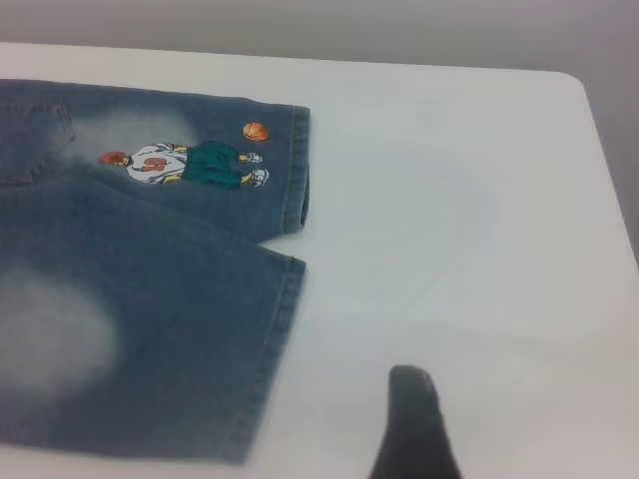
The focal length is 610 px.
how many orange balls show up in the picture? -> One
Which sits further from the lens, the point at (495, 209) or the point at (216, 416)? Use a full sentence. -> Looking at the point at (216, 416) and the point at (495, 209), the one further back is the point at (495, 209).
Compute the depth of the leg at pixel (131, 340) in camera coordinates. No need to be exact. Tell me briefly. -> The depth of the leg at pixel (131, 340) is 19 inches.
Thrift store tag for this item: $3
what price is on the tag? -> The tag price is $3.
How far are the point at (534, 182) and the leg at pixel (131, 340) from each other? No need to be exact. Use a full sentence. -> Measured point to point, the point at (534, 182) and the leg at pixel (131, 340) are 16 inches apart.
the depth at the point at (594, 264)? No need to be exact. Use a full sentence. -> Along the camera's viewing axis, the point at (594, 264) is 21 inches out.
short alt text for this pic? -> Denim shorts on a white table
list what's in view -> Blue denim shorts with a basketball player design, a white tabletop and a black gripper tip.
